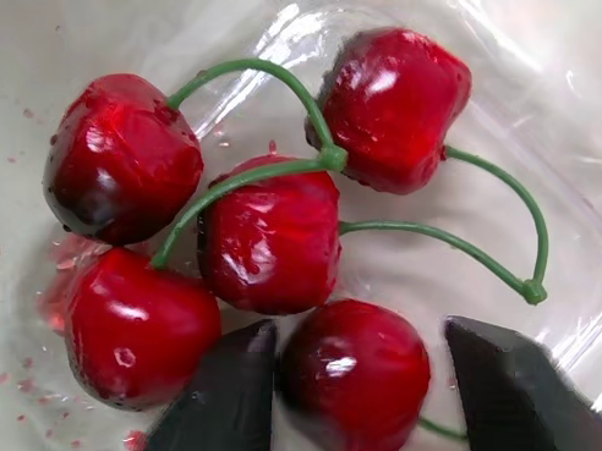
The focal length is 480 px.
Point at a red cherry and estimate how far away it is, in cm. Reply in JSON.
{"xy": [125, 159], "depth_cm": 8.1}
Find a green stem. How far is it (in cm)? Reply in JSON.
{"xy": [192, 86], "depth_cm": 10.0}
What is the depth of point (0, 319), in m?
0.11
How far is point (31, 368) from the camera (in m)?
0.11
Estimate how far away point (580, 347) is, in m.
0.11
